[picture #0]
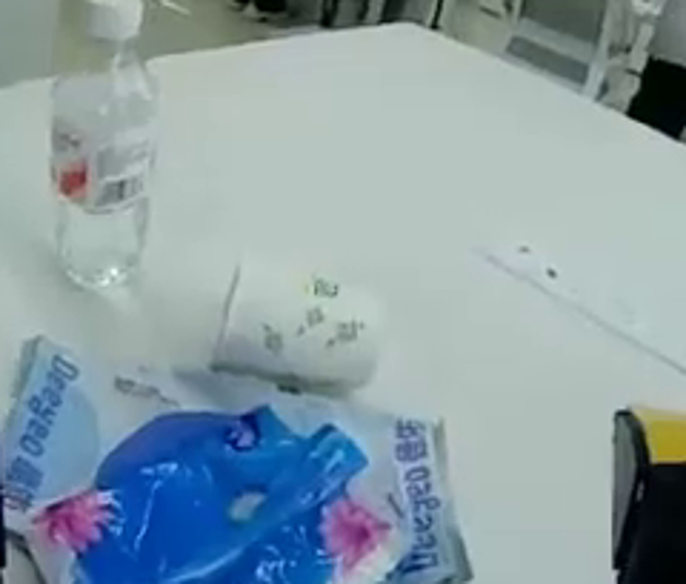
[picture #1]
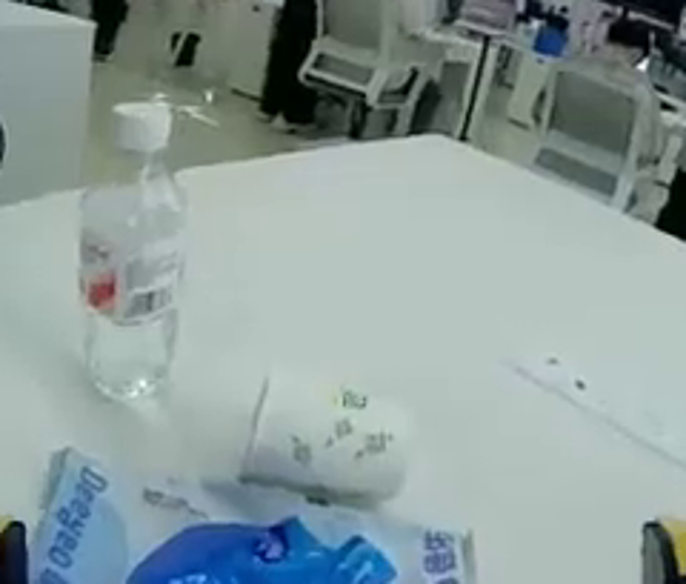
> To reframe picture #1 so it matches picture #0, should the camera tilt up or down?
down
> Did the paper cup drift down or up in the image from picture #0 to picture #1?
down
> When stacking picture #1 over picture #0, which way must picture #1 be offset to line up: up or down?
up
